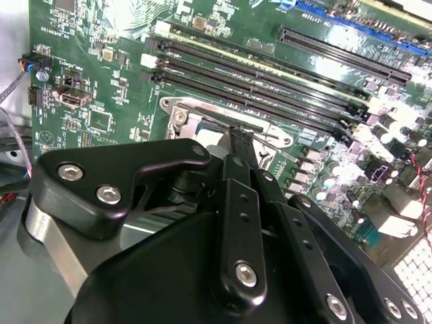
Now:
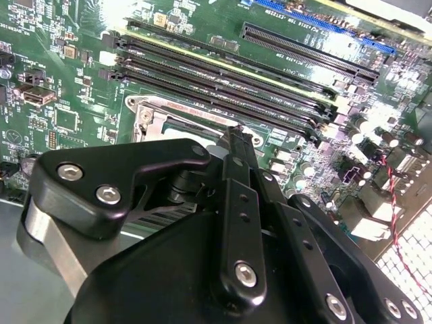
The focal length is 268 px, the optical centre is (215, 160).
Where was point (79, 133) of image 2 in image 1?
[112, 134]
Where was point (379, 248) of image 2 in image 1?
[405, 244]
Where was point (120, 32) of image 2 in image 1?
[162, 35]
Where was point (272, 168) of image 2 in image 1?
[301, 167]
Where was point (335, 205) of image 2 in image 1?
[359, 203]
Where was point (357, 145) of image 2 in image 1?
[384, 144]
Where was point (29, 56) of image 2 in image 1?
[67, 58]
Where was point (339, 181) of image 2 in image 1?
[366, 180]
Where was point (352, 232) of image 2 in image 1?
[379, 229]
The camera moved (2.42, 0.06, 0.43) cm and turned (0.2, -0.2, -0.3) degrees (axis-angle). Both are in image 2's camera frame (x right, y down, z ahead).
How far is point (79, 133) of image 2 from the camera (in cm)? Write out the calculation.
Same point in image 1: (112, 134)
Lens distortion: small
Corrected for the turn = (112, 134) rotated by (-0.2, 0.2, 0.3) degrees = (113, 134)
Disparity in x = 113 − 79 = 34 px
Pixels from centre = 113 − 215 = -102 px
Depth = (focal length × move right − pixels from centre × move ahead) ÷ disparity = (268 × 2.42 − (-102) × 0.43) ÷ 34 = (648.56 − (-43.86)) ÷ 34 = 692.42 ÷ 34 = 20.4 cm
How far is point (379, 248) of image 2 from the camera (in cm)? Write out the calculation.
Same point in image 1: (405, 244)
Lens distortion: small
Corrected for the turn = (405, 244) rotated by (-0.2, 0.2, 0.3) degrees = (406, 246)
Disparity in x = 406 − 379 = 27 px
Pixels from centre = 406 − 215 = 191 px
Depth = (focal length × move right − pixels from centre × move ahead) ÷ disparity = (268 × 2.42 − 191 × 0.43) ÷ 27 = (648.56 − 82.13) ÷ 27 = 566.43 ÷ 27 = 21.0 cm
